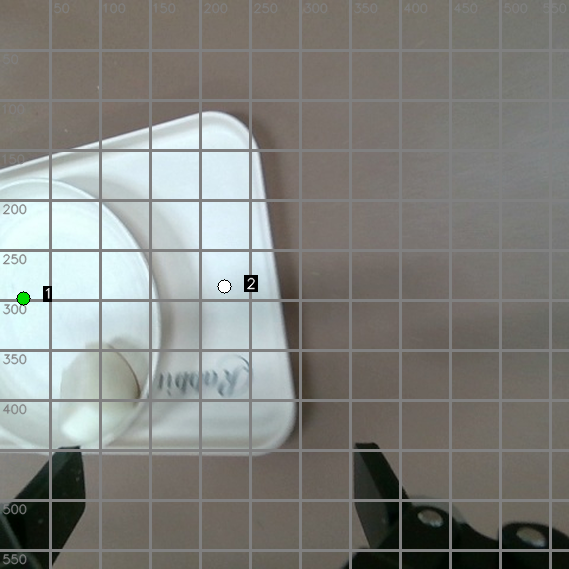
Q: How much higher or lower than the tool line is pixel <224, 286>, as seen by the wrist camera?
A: 4 cm up
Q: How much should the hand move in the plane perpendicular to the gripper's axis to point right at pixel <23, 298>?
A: 16 cm to the left; 3 cm up
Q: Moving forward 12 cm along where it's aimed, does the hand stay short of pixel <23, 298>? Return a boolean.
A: True
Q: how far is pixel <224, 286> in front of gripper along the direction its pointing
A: 14 cm
